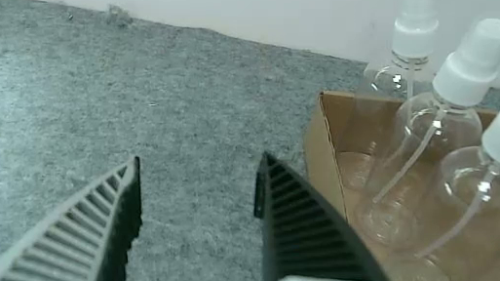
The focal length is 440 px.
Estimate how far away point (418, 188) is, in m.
0.269
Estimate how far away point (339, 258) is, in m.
0.086
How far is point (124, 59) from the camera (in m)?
0.432
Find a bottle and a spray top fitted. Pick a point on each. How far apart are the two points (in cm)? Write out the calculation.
Bottle: pixel (401, 74), depth ≈ 25.6 cm
Spray top fitted: pixel (416, 25), depth ≈ 23.9 cm
Offset in the image plane ≈ 2.6 cm
Depth offset = 25.6 − 23.9 = 1.7 cm
Total distance = √(offset in the image plane² + depth offset²) = √(2.6² + 1.7²) = 3.1 cm
